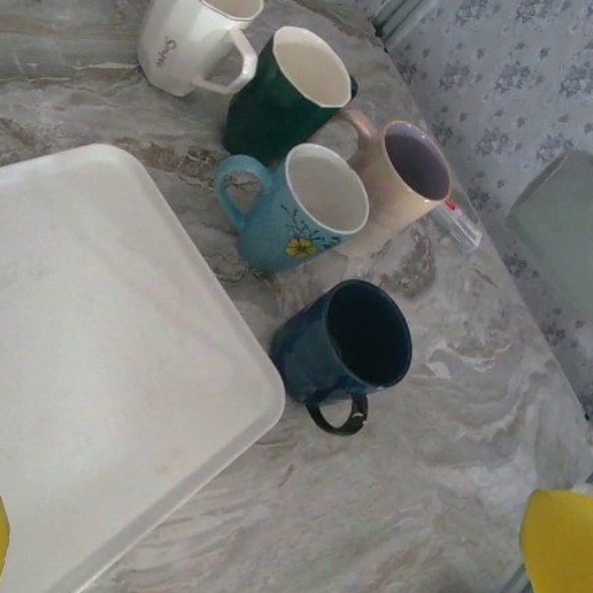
**Question:** Compute the distance along the gripper's forward axis from the finger tips to the light blue mug near column 298, row 213. (in millimetres) Number only.
**Answer:** 323

**Question:** What forward advance puts the fingertips level with the white plastic tray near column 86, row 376 in millimetres? Number only.
**Answer:** 244

**Question:** Is the gripper pointing at the light blue mug near column 298, row 213 tightly enough, meaning within 50 mm? Yes or no?
**Answer:** yes

**Question:** The white plastic tray is on the left or the right of the end effector?
**Answer:** left

